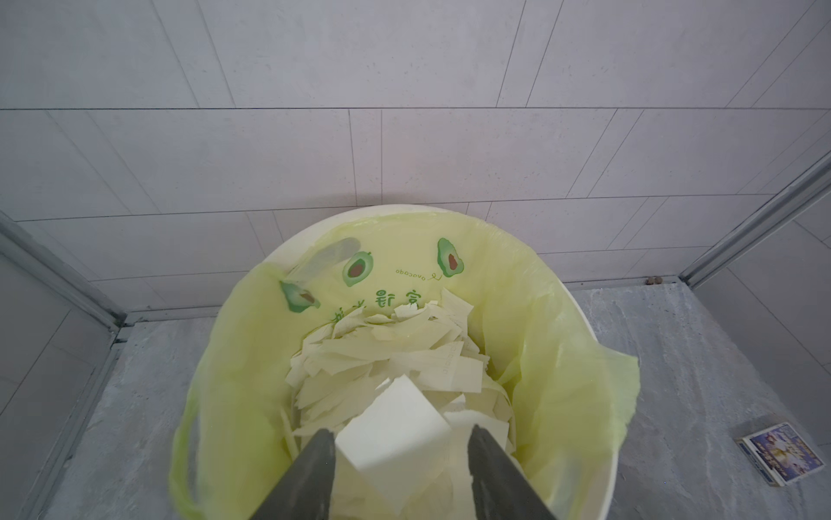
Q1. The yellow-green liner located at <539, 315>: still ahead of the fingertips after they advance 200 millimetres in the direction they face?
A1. No

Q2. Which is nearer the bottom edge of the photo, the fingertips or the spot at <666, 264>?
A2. The fingertips

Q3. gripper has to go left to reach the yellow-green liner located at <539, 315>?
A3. No

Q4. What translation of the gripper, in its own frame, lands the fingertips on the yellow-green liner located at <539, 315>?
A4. 107 millimetres right / 43 millimetres down / 127 millimetres forward

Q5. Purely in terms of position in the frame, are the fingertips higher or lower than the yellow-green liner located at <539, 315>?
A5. Lower

